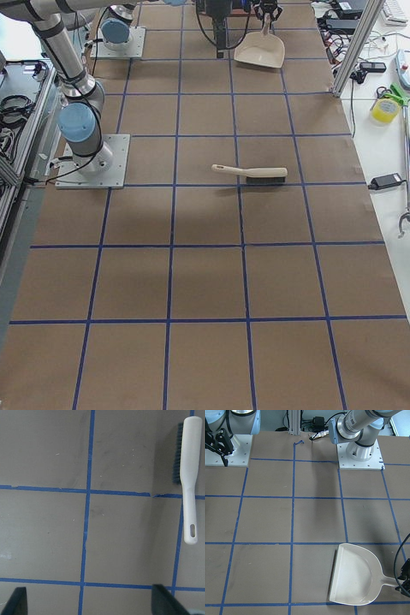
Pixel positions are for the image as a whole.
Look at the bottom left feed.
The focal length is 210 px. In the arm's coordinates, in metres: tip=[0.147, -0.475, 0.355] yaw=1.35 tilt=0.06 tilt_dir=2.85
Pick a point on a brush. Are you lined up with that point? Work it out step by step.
Brush: pixel (189, 476)
Spot straight below the gripper: (78, 533)
Error right in the picture ≈ 0.244 m
Error up in the picture ≈ 0.131 m
Picture right, in the arm's axes = (cos(yaw), sin(yaw)) = (cos(1.35), sin(1.35)) = (0.219, 0.976)
Picture up, in the arm's axes = (-sin(yaw), cos(yaw)) = (-0.976, 0.219)
Move = error right * picture right + error up * picture up = 0.244 * (0.219, 0.976) + 0.131 * (-0.976, 0.219) = (-0.074, 0.267) m
Target = tip + move = (0.147, -0.475) + (-0.074, 0.267) = (0.073, -0.208) m
Distance to move = sqrt((-0.074)^2 + 0.267^2) = 0.277 m
Lined up (within 0.02 m)? 0.277 >= 0.02, so no
